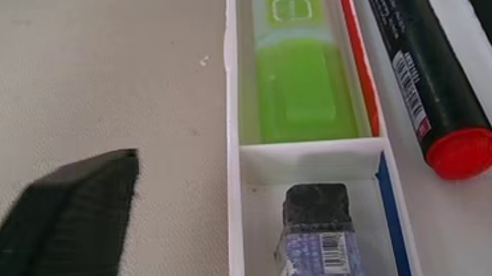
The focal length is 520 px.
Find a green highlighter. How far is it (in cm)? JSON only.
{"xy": [303, 86], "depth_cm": 14.6}
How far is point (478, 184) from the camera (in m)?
0.14
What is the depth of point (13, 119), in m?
0.16
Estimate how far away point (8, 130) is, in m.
0.16
